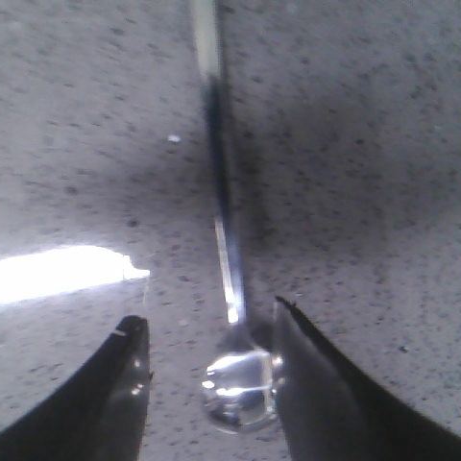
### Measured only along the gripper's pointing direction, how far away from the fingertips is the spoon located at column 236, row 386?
~0.065 m.

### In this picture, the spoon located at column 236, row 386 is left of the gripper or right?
Right.

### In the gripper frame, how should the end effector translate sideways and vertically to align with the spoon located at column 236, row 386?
Right 0.010 m and down 0.065 m.

